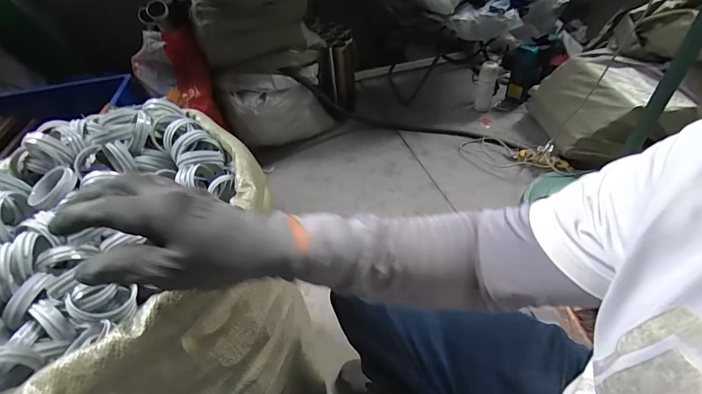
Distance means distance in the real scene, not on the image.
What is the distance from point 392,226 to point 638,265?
0.634 ft

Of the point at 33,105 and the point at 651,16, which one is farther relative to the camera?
the point at 33,105

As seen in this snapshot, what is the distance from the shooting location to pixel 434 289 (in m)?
0.346

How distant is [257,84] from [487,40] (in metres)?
0.924

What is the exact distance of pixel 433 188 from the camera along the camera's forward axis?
132.1 centimetres

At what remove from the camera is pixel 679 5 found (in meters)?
1.158

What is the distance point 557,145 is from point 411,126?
66.5 centimetres

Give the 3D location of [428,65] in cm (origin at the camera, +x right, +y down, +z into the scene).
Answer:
(40.3, -68.6, 183.1)

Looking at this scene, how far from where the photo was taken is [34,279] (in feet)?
1.166

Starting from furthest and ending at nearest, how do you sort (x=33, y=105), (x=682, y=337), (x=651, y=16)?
1. (x=33, y=105)
2. (x=651, y=16)
3. (x=682, y=337)

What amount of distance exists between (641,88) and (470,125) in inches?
22.79

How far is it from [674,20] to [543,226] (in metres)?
1.268

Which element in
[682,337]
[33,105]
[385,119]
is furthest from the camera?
[385,119]

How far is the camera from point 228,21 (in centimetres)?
115.0

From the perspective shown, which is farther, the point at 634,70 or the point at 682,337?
the point at 634,70

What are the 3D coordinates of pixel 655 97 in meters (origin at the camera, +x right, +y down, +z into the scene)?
(0.742, -0.244, 0.857)

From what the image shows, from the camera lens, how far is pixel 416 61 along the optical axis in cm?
183.3

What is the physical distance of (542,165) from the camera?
1.253 meters

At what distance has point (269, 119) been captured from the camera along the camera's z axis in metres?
1.493

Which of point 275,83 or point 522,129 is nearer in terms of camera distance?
point 275,83

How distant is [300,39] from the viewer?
1.278 m

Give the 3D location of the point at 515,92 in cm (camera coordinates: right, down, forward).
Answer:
(74.1, -47.2, 158.8)

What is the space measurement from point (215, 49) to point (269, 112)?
30.9cm
